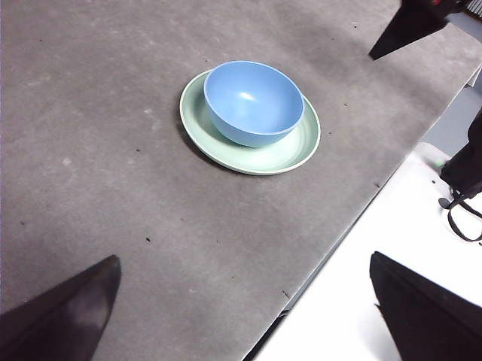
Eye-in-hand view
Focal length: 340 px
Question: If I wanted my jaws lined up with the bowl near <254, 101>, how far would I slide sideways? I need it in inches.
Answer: 0.4 in to the right

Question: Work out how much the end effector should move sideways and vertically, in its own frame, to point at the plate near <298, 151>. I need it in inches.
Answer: 2.8 in to the right, 2.3 in down

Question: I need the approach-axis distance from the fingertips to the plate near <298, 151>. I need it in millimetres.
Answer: 362 mm

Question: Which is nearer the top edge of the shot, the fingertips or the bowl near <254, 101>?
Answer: the bowl near <254, 101>

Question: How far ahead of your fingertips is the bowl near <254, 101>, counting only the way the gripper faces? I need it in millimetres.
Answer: 421 mm

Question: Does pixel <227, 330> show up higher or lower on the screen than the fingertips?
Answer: lower

